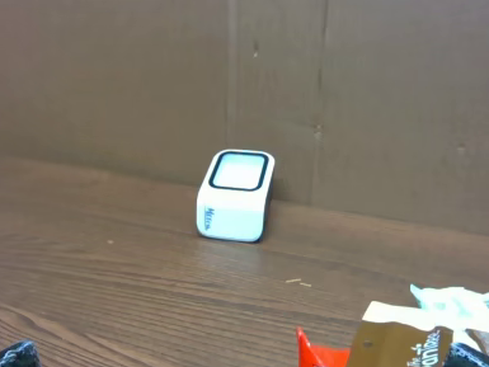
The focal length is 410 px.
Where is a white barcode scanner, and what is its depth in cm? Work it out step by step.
Pixel: (235, 189)
Edge pixels: (201, 189), (268, 199)
Apparent size = sqrt((268 - 201)^2 + (199 - 189)^2) = 68 px
Actual size: about 8.8 cm
Depth = focal length * actual size / apparent size = 410 * 8.8 / 68 = 53.1 cm
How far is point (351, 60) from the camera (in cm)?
55.0
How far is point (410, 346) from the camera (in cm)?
27.2
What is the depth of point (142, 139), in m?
0.75
